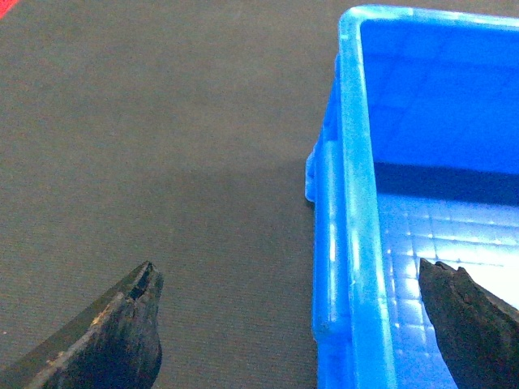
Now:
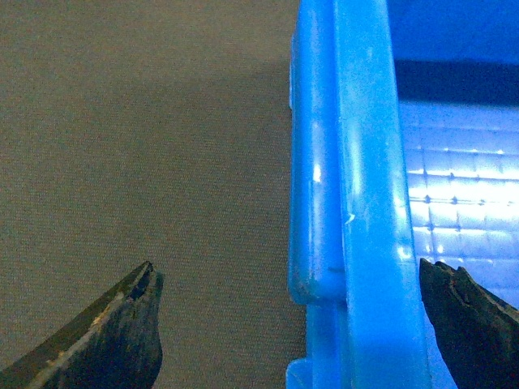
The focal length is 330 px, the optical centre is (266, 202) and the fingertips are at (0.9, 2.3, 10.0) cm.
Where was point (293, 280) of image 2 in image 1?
[316, 323]
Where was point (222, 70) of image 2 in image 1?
[252, 165]
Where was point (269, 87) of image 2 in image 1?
[289, 179]
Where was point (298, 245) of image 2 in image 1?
[320, 299]
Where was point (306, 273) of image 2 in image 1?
[326, 317]
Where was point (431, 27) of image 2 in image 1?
[416, 143]
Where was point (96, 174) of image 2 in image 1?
[147, 242]
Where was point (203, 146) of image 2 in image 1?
[235, 224]
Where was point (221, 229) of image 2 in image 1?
[248, 293]
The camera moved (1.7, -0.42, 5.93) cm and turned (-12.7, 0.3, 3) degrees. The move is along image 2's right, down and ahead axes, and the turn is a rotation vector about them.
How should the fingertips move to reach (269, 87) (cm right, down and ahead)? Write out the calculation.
Match in image 1: (289, 179)
Lens distortion: small
With the camera's turn undone = (289, 179) rotated by (12.7, -0.3, -3) degrees = (285, 102)
Parallax in x = 285 - 269 = 16 px
Pixels from centre = 285 - 266 = 19 px
Depth = (focal length · move right - pixels from centre · move ahead) / parallax = (330 · 1.7 - 19 · 5.93) / 16 = (561 - 112.67) / 16 = 448.33 / 16 = 28.0 cm
Right of the camera = (x - centre x) · depth / focal length = (269 - 266) · 28.0 / 330 = 0.3 cm
Down from the camera = (y - centre y) · depth / focal length = (87 - 202) · 28.0 / 330 = -9.8 cm
Offset = (right, down, depth) - fingertips = (0.3, -9.8, 28.0) - (0.9, 2.3, 10.0) = (-0.6, -12.1, 18.0) cm
Would the fingertips close on that exact spot? no
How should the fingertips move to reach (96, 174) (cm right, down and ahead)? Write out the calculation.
Match in image 1: (147, 242)
Lens distortion: small
With the camera's turn undone = (147, 242) rotated by (12.7, -0.3, -3) degrees = (146, 175)
Parallax in x = 146 - 96 = 50 px
Pixels from centre = 146 - 266 = -120 px
Depth = (focal length · move right - pixels from centre · move ahead) / parallax = (330 · 1.7 - (-120) · 5.93) / 50 = (561 - (-711.6)) / 50 = 1272.6 / 50 = 25.5 cm
Right of the camera = (x - centre x) · depth / focal length = (96 - 266) · 25.5 / 330 = -13.1 cm
Down from the camera = (y - centre y) · depth / focal length = (174 - 202) · 25.5 / 330 = -2.2 cm
Offset = (right, down, depth) - fingertips = (-13.1, -2.2, 25.5) - (0.9, 2.3, 10.0) = (-14.0, -4.5, 15.5) cm
Would the fingertips close on that exact spot? no
